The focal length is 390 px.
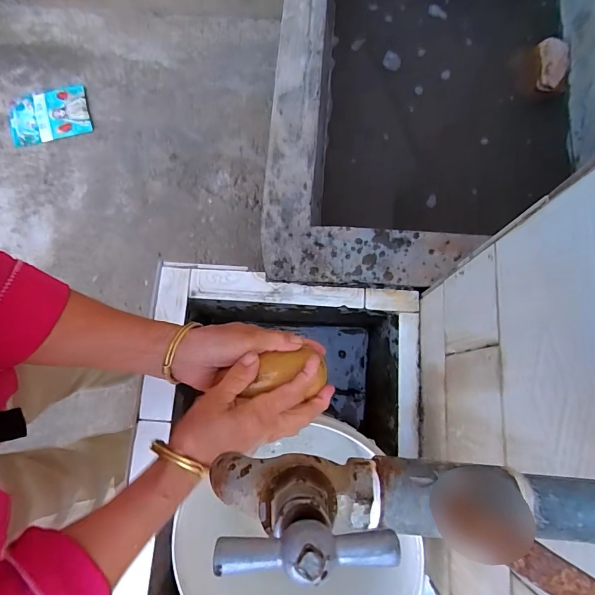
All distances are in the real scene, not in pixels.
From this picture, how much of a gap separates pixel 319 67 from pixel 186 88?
86.4 cm

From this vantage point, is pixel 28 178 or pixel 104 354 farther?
pixel 28 178

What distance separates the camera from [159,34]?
1353mm

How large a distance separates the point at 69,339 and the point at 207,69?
49.84 inches

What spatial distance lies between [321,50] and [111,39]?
1.071 metres

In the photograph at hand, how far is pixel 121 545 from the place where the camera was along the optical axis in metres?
0.290

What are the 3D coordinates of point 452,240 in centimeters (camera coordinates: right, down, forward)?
(23.4, -8.6, 59.0)

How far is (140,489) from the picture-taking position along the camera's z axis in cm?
30.1

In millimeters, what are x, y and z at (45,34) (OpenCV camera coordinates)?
(-853, -890, 1322)

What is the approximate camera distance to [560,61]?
0.785 m

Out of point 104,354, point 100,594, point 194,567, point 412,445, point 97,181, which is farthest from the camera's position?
point 97,181

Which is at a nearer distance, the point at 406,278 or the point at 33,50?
the point at 406,278

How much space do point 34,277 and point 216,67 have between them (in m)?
1.299

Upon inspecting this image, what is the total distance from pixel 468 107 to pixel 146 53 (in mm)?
1063

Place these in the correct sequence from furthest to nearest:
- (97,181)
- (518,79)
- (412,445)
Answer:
1. (97,181)
2. (518,79)
3. (412,445)

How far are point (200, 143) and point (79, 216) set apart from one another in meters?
0.446

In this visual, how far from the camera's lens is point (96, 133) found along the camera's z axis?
4.079ft

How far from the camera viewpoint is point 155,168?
1225 mm

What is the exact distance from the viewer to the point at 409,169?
0.872 m

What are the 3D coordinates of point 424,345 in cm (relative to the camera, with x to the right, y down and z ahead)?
(18.9, 7.1, 58.1)

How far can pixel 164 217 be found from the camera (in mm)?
1231

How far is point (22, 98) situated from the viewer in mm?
1227

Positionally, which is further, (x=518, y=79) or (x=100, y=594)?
(x=518, y=79)
